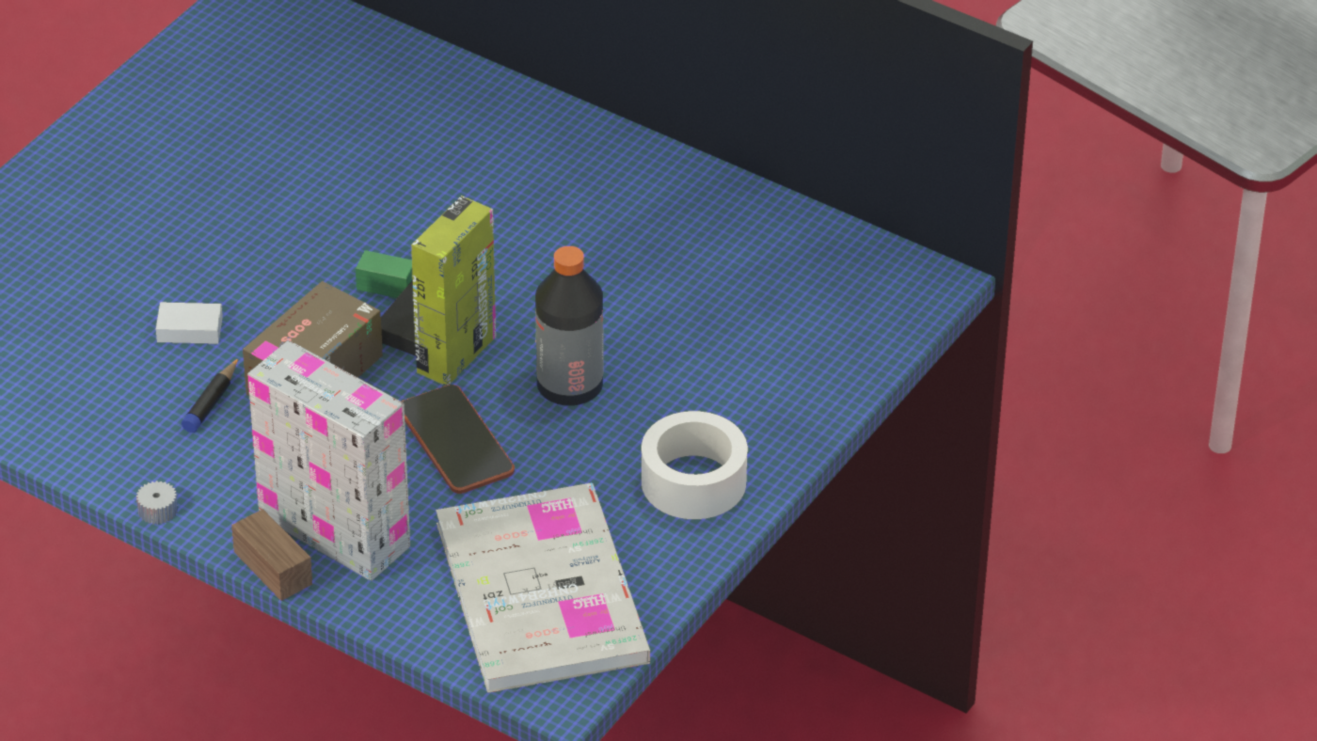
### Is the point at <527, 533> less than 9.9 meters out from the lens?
Yes.

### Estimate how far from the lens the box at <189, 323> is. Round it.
4.5 meters.

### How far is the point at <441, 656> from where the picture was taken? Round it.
4.2 meters.

